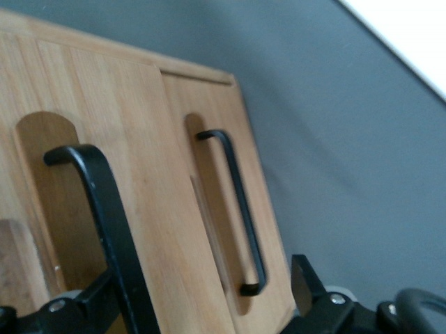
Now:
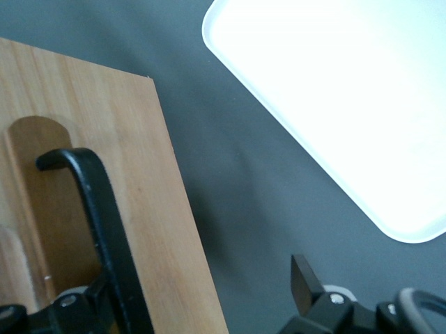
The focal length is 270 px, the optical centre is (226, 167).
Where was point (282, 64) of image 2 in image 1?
out of view
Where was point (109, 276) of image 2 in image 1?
on the gripper
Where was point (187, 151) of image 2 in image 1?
[274, 110]
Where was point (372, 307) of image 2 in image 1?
on the gripper
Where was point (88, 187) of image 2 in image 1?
on the gripper
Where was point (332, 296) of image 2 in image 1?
on the gripper
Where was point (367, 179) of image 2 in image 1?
out of view
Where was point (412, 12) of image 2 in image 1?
out of view
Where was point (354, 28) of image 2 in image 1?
out of view
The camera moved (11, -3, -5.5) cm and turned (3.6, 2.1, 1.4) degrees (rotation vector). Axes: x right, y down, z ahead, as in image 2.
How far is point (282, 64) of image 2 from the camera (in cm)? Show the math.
Same point in image 1: out of view, so can't triangulate
Depth by eye ≈ 33.9 cm
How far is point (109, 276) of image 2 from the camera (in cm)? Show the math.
Same point in image 1: it moves with the camera, so can't triangulate
Depth by eye ≈ 10.8 cm
